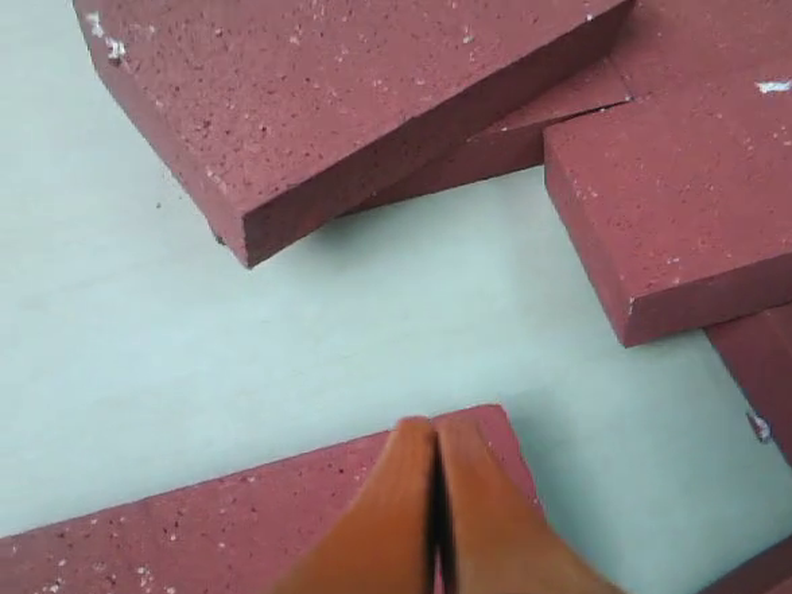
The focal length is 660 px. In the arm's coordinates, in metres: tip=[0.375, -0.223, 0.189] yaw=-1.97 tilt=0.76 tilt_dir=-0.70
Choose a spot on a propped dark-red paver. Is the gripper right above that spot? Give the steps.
Propped dark-red paver: at (151, 571)
Going straight down, the gripper lands at: (329, 507)
Gap right in the picture ≈ -0.061 m
Gap up in the picture ≈ -0.021 m
Picture right, in the arm's axes = (cos(yaw), sin(yaw)) = (cos(-1.97), sin(-1.97)) = (-0.389, -0.921)
Picture up, in the arm's axes = (-sin(yaw), cos(yaw)) = (0.921, -0.389)
Move = gap right × picture right + gap up × picture up = -0.061 × (-0.389, -0.921) + (-0.021) × (0.921, -0.389) = (0.004, 0.064) m
Target = tip + move = (0.375, -0.223) + (0.004, 0.064) = (0.379, -0.159) m
Length of the move = √(0.004² + 0.064²) = 0.064 m
Lined up (within 0.02 m)? 0.064 ≥ 0.02, so no
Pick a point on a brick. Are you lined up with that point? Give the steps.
Brick: at (714, 212)
Going straight down, the gripper lands at: (329, 507)
Gap right in the picture ≈ 0.167 m
Gap up in the picture ≈ 0.132 m
Picture right, in the arm's axes = (cos(yaw), sin(yaw)) = (cos(-1.97), sin(-1.97)) = (-0.389, -0.921)
Picture up, in the arm's axes = (-sin(yaw), cos(yaw)) = (0.921, -0.389)
Move = gap right × picture right + gap up × picture up = 0.167 × (-0.389, -0.921) + 0.132 × (0.921, -0.389) = (0.057, -0.205) m
Target = tip + move = (0.375, -0.223) + (0.057, -0.205) = (0.432, -0.428) m
Length of the move = √(0.057² + (-0.205)²) = 0.213 m
Lined up (within 0.02 m)? 0.213 ≥ 0.02, so no
